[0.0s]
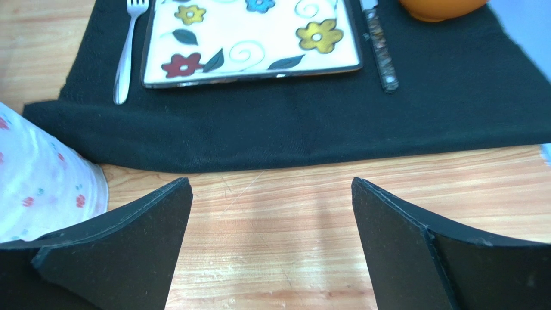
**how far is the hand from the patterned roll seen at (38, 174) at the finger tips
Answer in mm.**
141 mm

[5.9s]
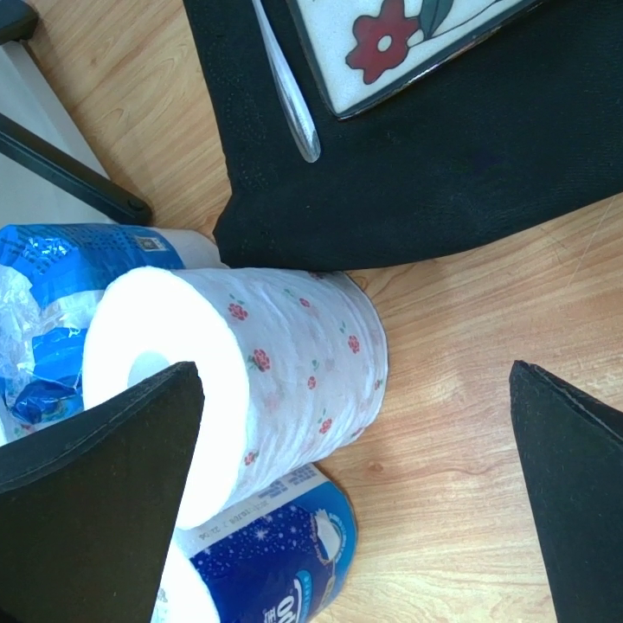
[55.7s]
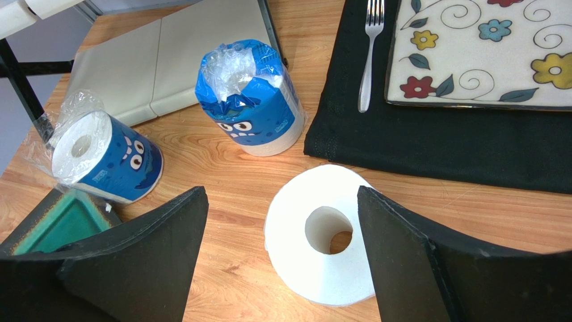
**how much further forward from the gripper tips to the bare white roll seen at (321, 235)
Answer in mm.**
40 mm

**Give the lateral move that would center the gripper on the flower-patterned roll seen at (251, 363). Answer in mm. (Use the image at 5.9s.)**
39 mm to the left

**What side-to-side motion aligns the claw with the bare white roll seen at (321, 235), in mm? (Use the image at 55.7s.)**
39 mm to the right

